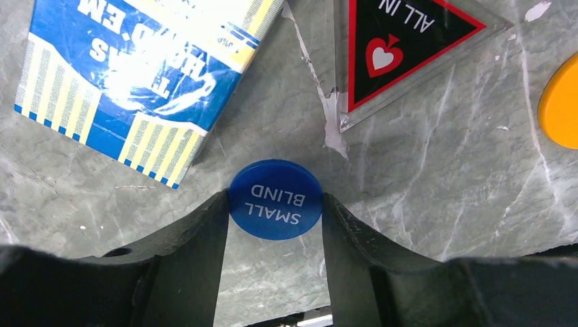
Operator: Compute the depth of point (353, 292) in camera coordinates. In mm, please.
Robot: Its depth is about 71 mm.
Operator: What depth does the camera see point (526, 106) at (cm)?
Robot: I'd estimate 12.6 cm.
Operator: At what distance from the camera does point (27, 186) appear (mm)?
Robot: 151 mm, roughly.
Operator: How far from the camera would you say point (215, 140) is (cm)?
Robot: Roughly 13.6 cm.
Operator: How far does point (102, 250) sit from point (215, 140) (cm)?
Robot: 10.5 cm or so.
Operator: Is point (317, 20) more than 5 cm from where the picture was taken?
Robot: Yep
